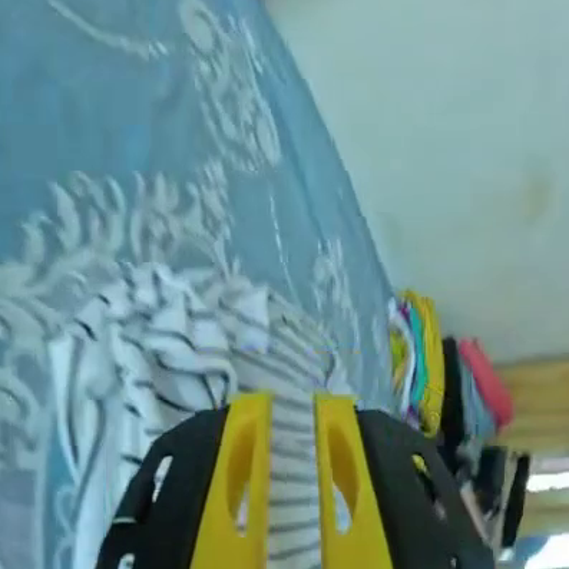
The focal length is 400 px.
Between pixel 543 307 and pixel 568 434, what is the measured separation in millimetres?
764

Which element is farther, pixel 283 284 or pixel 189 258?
pixel 283 284

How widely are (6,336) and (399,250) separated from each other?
1423 millimetres

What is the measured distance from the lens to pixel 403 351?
4.399 feet

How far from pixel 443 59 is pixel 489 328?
55.25 inches

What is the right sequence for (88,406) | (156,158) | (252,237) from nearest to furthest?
(88,406) → (156,158) → (252,237)

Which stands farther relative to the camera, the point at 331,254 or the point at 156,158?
the point at 331,254

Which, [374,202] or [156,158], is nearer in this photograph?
[156,158]

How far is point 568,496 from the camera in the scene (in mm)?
1603

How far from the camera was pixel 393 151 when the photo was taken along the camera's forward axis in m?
1.14

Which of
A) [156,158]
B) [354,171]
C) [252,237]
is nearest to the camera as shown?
[156,158]

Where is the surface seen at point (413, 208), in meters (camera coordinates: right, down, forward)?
(0.419, -0.265, 1.314)

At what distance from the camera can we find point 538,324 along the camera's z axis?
180.9 centimetres

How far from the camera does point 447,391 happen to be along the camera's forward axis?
1.60 m

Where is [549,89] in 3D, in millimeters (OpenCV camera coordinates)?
(672, -566, 897)

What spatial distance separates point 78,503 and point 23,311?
112mm

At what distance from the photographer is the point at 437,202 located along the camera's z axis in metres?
1.28

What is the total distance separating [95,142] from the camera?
29.1 centimetres

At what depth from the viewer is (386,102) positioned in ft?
3.33

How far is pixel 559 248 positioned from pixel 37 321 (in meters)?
1.68

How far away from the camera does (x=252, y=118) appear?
609 mm

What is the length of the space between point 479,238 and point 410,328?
16.79 inches

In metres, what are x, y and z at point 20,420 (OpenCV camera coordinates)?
(-0.140, 0.062, 0.176)
